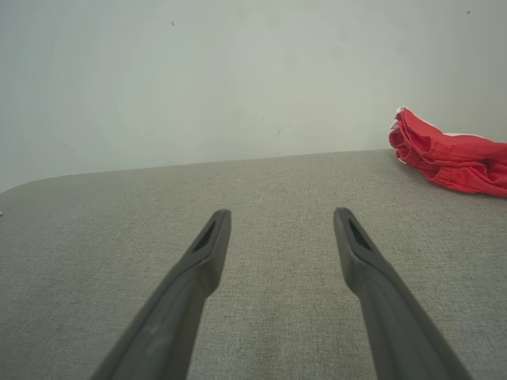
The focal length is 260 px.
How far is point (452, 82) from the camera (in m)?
0.497
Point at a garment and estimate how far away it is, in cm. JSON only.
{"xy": [466, 162], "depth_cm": 27.2}
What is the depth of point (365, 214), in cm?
26.4
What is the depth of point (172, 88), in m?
0.545
